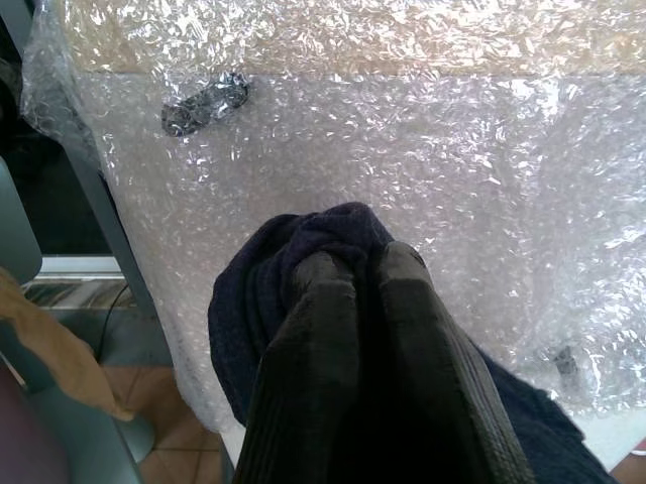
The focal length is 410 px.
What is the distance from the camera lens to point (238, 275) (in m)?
0.11

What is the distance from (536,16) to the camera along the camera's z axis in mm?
179

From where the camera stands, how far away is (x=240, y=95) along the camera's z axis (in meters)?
0.21

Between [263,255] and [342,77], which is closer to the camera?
[263,255]

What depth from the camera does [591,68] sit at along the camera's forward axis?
188mm

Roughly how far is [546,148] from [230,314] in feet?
0.58

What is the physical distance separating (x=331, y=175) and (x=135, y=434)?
0.86m

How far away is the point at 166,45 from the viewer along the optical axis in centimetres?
20.5

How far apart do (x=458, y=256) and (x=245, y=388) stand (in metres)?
0.17

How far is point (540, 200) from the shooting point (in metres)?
0.21

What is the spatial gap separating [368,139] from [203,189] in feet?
0.32

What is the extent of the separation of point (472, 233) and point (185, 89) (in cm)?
17.1

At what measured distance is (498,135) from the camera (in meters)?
0.20

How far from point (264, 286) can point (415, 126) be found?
0.14 meters

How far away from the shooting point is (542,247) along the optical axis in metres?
0.23

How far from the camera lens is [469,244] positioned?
0.23 m

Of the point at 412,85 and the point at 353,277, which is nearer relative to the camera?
the point at 353,277

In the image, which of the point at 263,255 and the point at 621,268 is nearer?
the point at 263,255

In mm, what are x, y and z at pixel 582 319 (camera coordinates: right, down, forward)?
(156, 50, 248)

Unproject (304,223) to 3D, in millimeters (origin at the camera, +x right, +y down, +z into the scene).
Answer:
(-5, -3, 104)

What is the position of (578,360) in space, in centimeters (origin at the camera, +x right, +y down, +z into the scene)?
(16.1, 7.9, 26.0)
